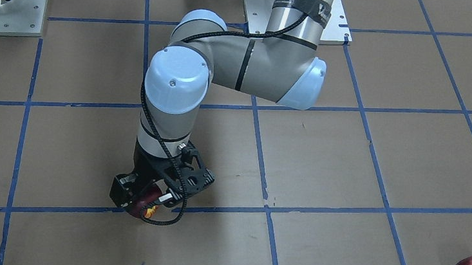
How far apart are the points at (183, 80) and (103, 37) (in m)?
0.584
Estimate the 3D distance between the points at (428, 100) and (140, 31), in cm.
68.0
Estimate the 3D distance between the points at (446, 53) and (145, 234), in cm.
84.9
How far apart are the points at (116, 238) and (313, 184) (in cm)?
40.2
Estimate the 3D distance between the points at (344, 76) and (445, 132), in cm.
24.4
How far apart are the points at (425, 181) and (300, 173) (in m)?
0.254
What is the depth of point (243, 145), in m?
0.933
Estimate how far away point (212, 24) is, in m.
0.637
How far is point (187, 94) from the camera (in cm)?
53.9
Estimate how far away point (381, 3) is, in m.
1.157
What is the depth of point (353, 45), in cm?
108.6
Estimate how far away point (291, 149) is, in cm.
93.8
